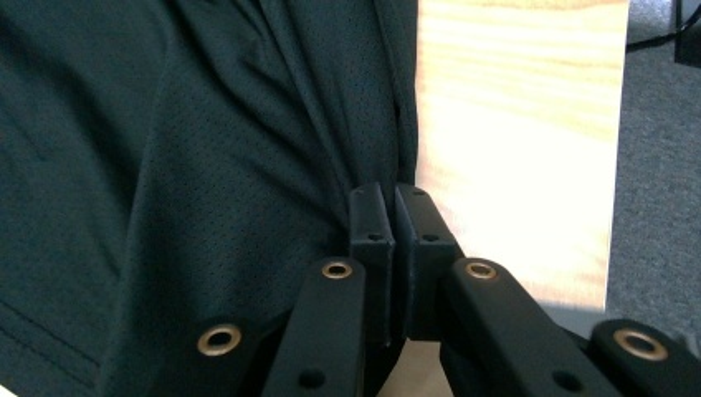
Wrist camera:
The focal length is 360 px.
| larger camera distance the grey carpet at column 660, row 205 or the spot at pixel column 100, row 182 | grey carpet at column 660, row 205 |
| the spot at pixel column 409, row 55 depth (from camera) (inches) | 5.5 |
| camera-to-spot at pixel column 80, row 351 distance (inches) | 4.0 |
